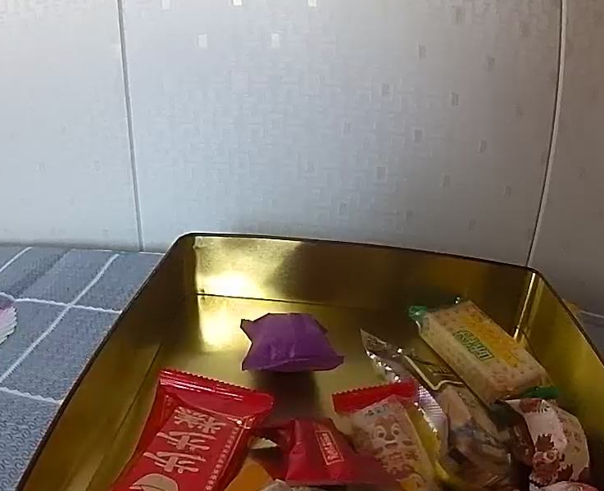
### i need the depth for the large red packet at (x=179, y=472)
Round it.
around 19cm

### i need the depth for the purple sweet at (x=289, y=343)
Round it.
around 28cm

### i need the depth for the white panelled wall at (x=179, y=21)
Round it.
around 41cm

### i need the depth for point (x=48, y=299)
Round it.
around 37cm

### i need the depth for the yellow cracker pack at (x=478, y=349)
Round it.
around 31cm

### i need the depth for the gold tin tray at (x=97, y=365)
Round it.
around 22cm

